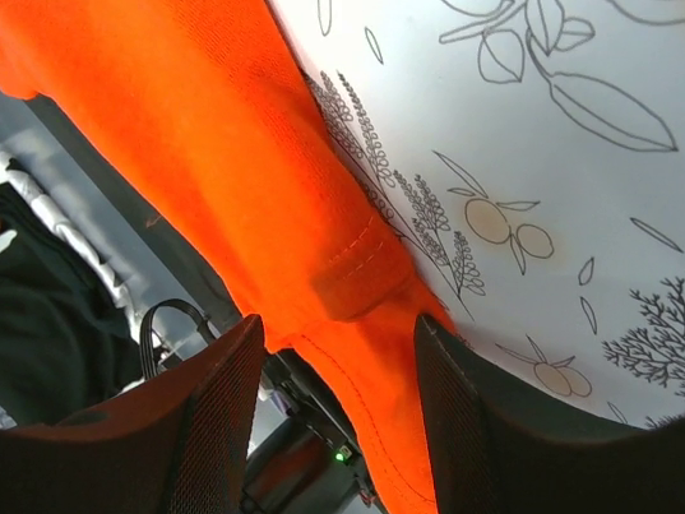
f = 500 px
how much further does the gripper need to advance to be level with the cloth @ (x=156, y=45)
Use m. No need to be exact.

0.04

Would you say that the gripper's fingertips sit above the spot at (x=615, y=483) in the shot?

yes

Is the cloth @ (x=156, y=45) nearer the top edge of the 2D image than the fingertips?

yes

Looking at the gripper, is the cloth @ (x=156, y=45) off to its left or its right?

left

